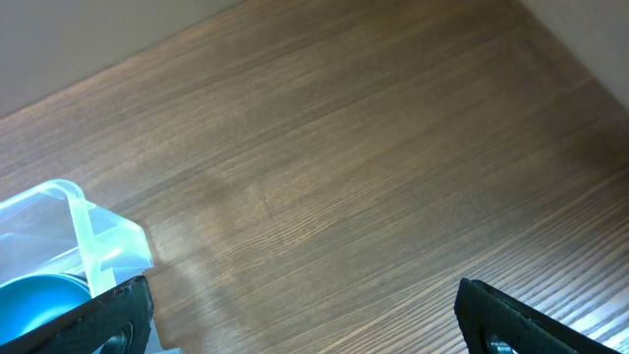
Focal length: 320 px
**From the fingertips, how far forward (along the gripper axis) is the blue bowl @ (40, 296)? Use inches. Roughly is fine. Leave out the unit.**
7

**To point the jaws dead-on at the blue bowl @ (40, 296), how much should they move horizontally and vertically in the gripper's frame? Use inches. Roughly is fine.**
left by 12, down by 8

